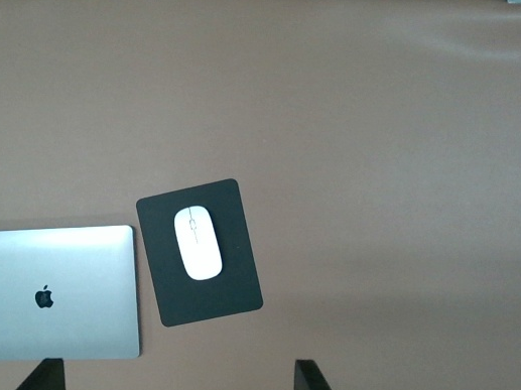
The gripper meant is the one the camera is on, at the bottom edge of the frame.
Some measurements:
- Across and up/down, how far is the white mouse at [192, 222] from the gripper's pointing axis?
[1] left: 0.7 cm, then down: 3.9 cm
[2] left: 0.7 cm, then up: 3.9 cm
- 2
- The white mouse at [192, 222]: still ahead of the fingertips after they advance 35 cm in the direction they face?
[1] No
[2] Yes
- 2
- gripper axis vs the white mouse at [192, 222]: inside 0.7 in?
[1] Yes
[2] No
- 2
